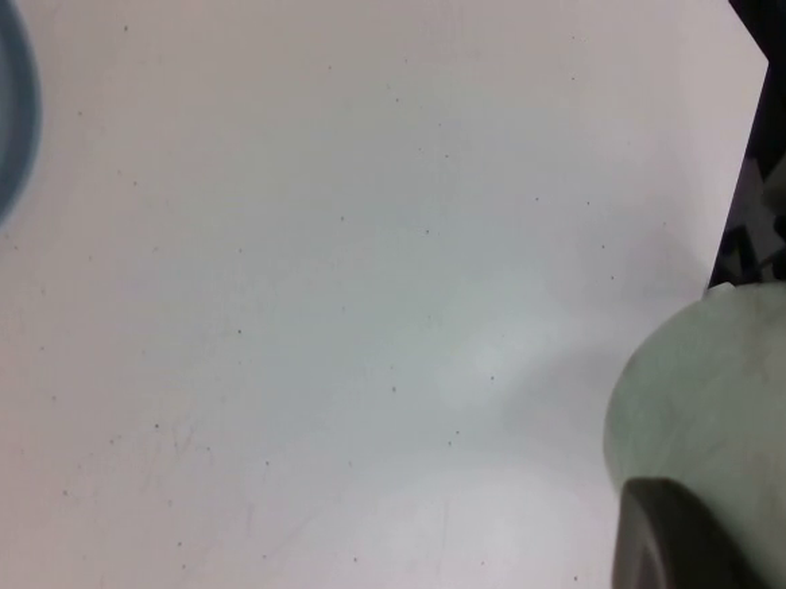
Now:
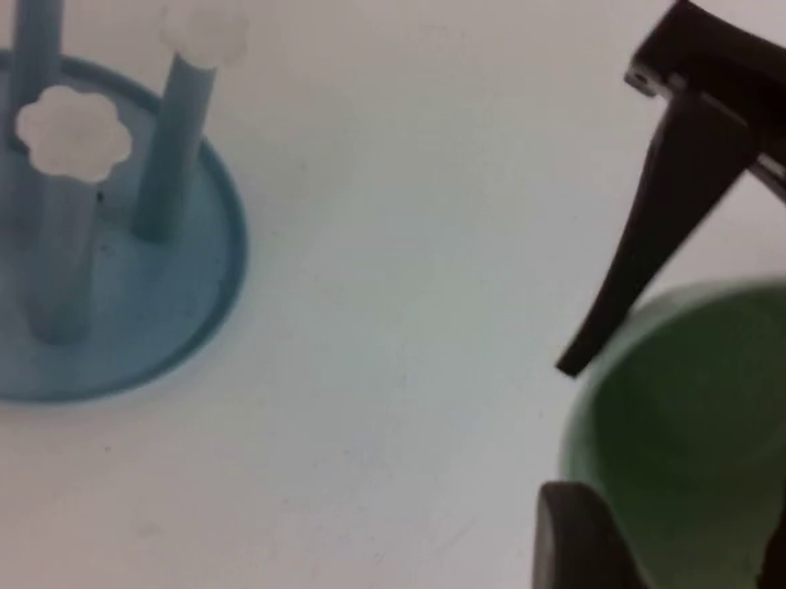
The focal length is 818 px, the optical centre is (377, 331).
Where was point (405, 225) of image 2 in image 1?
[276, 142]
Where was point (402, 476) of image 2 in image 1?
[247, 455]
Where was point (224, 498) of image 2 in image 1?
[7, 475]
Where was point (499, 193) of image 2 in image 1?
[386, 122]
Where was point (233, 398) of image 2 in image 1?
[32, 338]
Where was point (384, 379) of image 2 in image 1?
[236, 331]
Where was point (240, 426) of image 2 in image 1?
[39, 377]
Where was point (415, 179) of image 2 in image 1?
[293, 87]
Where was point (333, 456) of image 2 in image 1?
[163, 425]
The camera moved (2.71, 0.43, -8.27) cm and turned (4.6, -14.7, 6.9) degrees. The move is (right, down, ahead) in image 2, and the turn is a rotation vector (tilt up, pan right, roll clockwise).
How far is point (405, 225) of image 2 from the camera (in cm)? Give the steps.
In image 1: (276, 142)
Lens distortion: small
Without the rotation = (276, 142) rotated by (-4.6, 14.7, -6.9) degrees = (469, 211)
Shift in x = 469 - 405 = 64 px
Pixels from centre = 469 - 377 = 92 px
Depth = (focal length * move right - pixels from centre * move ahead) / shift = (818 * 2.71 - 92 * (-8.27)) / 64 = (2216.78 - (-760.84)) / 64 = 2977.62 / 64 = 46.5 cm
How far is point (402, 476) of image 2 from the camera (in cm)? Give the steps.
In image 1: (247, 455)
Lens distortion: small
Without the rotation = (247, 455) rotated by (-4.6, 14.7, -6.9) degrees = (477, 525)
Shift in x = 477 - 402 = 75 px
Pixels from centre = 477 - 377 = 100 px
Depth = (focal length * move right - pixels from centre * move ahead) / shift = (818 * 2.71 - 100 * (-8.27)) / 75 = (2216.78 - (-827)) / 75 = 3043.78 / 75 = 40.6 cm
